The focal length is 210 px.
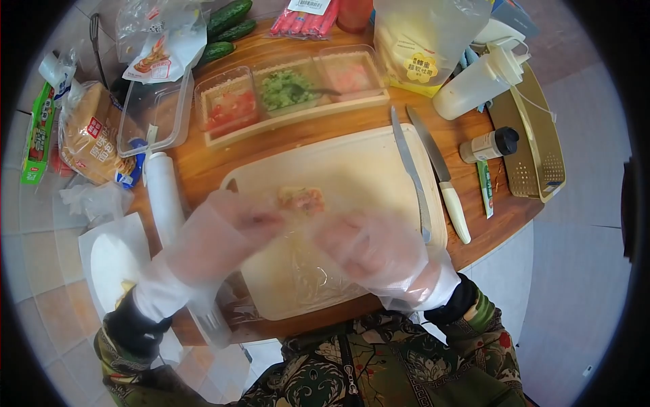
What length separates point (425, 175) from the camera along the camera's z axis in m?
0.30

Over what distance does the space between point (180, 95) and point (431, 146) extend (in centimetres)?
40.5

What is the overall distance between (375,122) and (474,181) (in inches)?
8.91

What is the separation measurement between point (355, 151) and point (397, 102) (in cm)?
12.6

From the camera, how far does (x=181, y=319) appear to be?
0.30 m

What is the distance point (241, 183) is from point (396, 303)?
0.26 metres

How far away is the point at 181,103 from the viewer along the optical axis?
0.714ft

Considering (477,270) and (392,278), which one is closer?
(392,278)

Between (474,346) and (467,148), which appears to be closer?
(474,346)

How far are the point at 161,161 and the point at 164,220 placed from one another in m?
0.09

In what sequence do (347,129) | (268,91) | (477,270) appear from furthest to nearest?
1. (477,270)
2. (347,129)
3. (268,91)

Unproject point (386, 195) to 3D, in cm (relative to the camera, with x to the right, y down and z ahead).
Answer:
(9.9, -2.1, 29.7)

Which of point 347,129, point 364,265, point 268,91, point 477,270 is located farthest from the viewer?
point 477,270

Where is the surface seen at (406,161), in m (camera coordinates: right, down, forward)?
(0.136, -0.075, 0.299)

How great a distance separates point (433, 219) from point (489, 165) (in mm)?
204

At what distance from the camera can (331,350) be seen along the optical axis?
0.23 metres

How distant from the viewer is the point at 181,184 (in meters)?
0.28

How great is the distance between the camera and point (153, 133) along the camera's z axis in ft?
0.88

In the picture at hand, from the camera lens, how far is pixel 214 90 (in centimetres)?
25.9

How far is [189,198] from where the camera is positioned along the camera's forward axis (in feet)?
0.92

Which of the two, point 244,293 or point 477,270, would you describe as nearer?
point 244,293

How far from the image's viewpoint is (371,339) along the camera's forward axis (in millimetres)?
252

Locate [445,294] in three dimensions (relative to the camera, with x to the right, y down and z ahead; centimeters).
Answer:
(14.0, 9.4, 18.7)
